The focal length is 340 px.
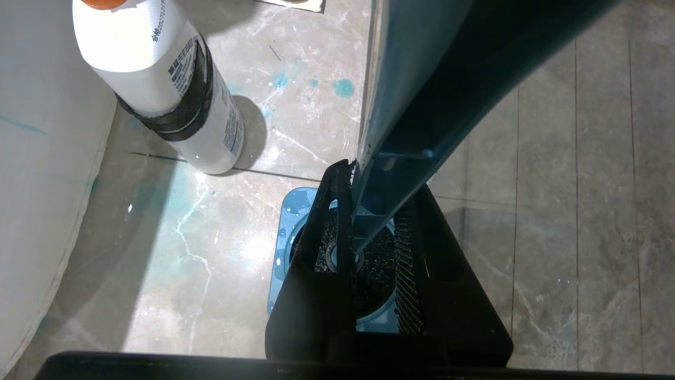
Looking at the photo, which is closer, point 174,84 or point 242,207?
point 174,84

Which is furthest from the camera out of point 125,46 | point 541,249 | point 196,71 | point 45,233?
point 541,249

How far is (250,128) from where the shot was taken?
415mm

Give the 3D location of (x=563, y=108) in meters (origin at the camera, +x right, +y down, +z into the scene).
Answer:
(0.302, -0.115, 0.465)

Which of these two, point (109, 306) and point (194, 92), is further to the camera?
point (109, 306)

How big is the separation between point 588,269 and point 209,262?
1.497 feet

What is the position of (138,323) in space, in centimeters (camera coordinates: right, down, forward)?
(-21.9, 14.1, 36.9)

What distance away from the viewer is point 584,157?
0.45 m

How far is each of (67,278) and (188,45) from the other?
30.9 centimetres

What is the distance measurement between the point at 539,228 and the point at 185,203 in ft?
1.41

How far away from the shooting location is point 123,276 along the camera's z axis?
14.77 inches

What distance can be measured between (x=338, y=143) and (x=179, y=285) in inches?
9.64

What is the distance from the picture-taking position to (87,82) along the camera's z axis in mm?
362

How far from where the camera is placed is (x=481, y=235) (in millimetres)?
419

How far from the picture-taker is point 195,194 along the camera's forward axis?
1.302 feet

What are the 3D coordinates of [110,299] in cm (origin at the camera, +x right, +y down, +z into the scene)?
(-25.0, 11.5, 37.0)

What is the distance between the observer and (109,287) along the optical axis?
0.37 m

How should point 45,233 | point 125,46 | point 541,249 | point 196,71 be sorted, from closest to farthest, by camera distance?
point 125,46 < point 196,71 < point 45,233 < point 541,249

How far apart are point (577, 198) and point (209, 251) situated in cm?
46.1

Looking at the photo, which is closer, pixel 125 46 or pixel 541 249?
pixel 125 46

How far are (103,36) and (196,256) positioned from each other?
258 mm

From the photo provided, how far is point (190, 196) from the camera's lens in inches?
15.59

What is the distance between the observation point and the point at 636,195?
1.477 ft
